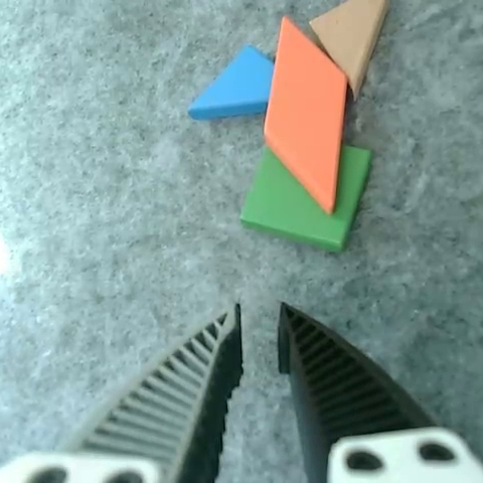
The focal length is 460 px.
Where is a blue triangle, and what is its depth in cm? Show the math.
Location: (239, 91)
Edge pixels: (218, 117), (271, 62)
Size in the image = √((271 - 218)² + (117 - 62)²) = 76 px
Physical size ≈ 2.5 cm
Depth = focal length × physical size / size in the image = 460 × 2.5 / 76 = 15.1 cm
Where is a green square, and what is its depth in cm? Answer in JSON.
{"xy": [280, 206], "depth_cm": 13.9}
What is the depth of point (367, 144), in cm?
14.3
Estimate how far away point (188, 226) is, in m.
0.144
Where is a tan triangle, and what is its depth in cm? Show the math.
Location: (346, 30)
Edge pixels: (312, 29), (372, 49)
Size in the image = √((372 - 312)² + (49 - 29)²) = 63 px
Physical size ≈ 2.1 cm
Depth = focal length × physical size / size in the image = 460 × 2.1 / 63 = 15.3 cm
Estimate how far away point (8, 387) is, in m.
0.148
